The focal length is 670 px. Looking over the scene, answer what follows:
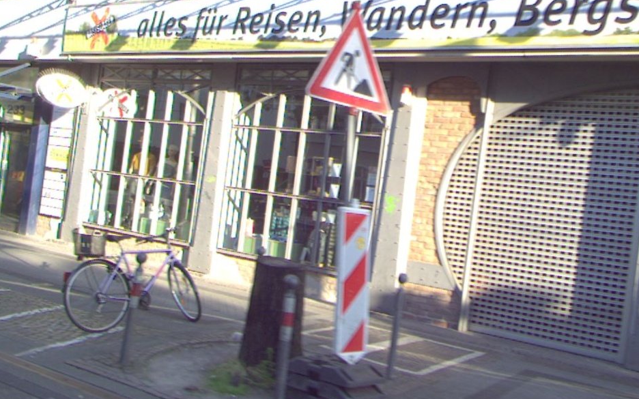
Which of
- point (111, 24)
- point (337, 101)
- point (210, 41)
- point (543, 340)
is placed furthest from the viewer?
point (111, 24)

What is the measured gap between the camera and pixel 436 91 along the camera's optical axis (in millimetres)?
9732

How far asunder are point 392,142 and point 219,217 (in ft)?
11.8

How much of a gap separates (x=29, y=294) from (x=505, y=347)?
5.97m

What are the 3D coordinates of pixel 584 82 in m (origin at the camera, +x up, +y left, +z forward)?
(1.45, -3.43, 8.53)

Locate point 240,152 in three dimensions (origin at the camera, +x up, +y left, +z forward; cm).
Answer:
(81, 139, 1223)

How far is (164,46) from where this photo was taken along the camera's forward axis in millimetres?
12250

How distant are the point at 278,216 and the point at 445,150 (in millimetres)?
3312

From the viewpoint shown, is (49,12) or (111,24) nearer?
(111,24)

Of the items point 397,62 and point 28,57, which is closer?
point 397,62

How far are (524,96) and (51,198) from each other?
1032cm

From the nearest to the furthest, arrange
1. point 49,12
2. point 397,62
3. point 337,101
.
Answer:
point 337,101 → point 397,62 → point 49,12

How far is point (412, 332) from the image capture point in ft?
28.6

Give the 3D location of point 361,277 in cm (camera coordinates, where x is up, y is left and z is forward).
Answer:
(-57, -32, 500)

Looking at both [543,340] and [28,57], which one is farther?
[28,57]

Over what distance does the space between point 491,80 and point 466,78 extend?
394 millimetres

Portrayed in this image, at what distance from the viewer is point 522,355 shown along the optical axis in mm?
8084

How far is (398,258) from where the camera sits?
980cm

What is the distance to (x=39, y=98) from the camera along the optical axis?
14975 mm

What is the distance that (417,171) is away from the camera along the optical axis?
9799mm

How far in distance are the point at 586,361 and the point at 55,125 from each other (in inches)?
462

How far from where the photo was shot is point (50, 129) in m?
15.0

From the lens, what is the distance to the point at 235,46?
11230mm
